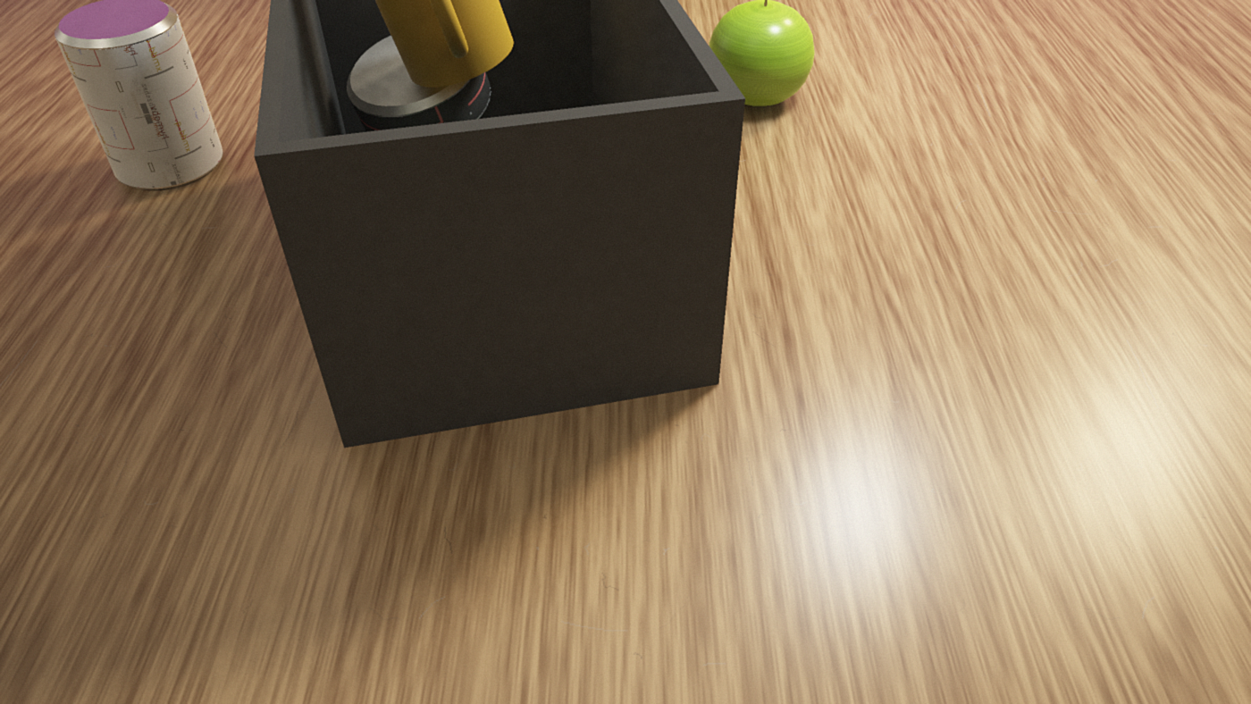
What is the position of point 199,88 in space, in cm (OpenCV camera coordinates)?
(-29.3, -18.1, 64.4)

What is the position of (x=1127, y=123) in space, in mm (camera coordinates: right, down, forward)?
(386, -176, 720)

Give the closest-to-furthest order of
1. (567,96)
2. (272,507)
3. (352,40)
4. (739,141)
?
(739,141), (272,507), (352,40), (567,96)

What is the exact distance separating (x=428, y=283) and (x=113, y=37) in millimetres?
323

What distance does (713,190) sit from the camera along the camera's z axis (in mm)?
424

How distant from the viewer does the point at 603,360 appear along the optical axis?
0.48m

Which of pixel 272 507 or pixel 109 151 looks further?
pixel 109 151

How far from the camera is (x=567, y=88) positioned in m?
0.69

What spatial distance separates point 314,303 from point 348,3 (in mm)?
293

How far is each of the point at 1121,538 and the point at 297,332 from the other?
0.45 m

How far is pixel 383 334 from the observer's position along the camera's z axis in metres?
0.44

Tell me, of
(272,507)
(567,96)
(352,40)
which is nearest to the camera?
(272,507)

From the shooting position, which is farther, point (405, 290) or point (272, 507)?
point (272, 507)

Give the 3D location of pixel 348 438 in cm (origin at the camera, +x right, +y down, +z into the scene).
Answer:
(-14.0, 4.4, 47.4)

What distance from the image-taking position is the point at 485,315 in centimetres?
44.2

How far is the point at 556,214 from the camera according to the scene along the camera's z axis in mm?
413

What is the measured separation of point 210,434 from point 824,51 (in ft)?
1.94

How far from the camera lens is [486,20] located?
0.53 metres

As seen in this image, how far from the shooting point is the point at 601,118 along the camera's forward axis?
38.7 cm

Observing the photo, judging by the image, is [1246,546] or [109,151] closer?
[1246,546]

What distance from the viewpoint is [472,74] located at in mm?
538

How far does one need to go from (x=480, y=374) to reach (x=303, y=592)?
0.13m

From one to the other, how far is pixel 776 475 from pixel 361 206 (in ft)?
0.77
